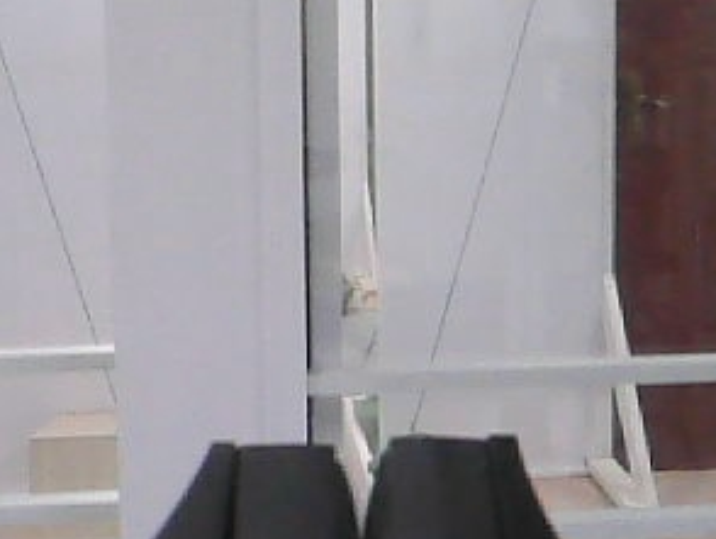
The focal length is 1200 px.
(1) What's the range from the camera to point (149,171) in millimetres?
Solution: 476
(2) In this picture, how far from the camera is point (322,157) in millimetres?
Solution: 525
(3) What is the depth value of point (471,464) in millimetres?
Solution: 105
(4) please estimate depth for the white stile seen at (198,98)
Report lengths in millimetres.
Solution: 472
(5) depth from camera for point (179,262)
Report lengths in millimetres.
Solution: 474
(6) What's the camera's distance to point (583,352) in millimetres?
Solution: 523
